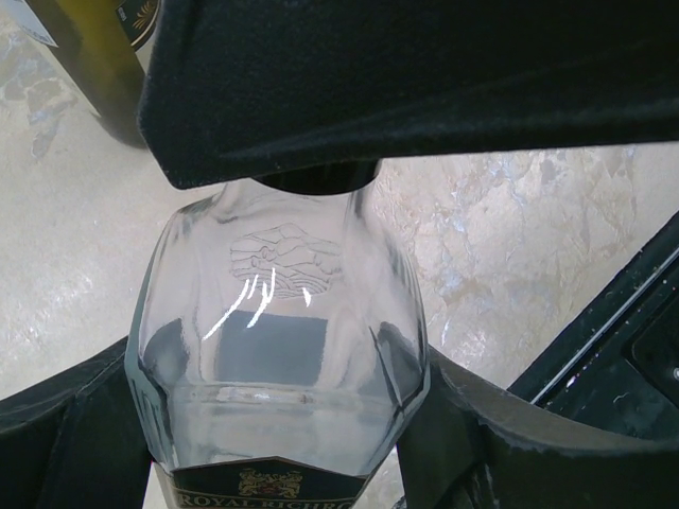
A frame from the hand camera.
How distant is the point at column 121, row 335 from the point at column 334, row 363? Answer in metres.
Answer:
0.259
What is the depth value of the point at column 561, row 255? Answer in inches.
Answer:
14.8
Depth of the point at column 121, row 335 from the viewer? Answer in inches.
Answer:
12.4
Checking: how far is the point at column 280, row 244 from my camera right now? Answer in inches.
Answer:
4.3
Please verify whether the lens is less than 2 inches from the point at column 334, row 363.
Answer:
No.
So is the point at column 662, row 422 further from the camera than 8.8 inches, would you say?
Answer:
Yes.
